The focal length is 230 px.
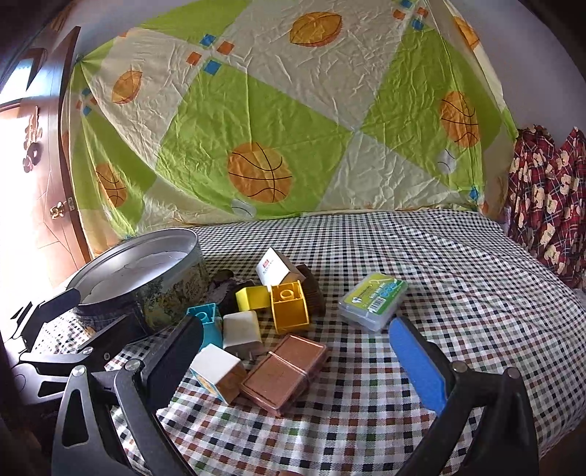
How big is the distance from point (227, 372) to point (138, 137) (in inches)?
25.85

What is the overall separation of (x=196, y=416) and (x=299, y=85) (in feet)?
1.941

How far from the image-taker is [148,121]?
1.449 feet

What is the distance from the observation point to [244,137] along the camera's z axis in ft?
1.544

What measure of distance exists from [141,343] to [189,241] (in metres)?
0.217

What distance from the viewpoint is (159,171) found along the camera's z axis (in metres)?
0.524

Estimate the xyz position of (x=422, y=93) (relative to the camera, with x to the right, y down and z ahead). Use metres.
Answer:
(0.312, -0.390, 0.384)

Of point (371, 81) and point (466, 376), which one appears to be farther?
point (371, 81)

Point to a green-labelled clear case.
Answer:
[374,298]

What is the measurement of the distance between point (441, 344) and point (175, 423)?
248 mm

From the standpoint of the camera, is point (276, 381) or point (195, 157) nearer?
point (276, 381)

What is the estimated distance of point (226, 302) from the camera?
0.800 ft

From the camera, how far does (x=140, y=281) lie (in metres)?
0.343

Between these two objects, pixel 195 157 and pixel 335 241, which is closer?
pixel 335 241

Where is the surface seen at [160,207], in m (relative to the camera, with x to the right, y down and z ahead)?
(-0.401, -0.133, 0.575)

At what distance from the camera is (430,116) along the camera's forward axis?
0.408 metres

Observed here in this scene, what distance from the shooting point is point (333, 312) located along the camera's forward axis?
243 mm

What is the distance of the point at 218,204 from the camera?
0.572 m
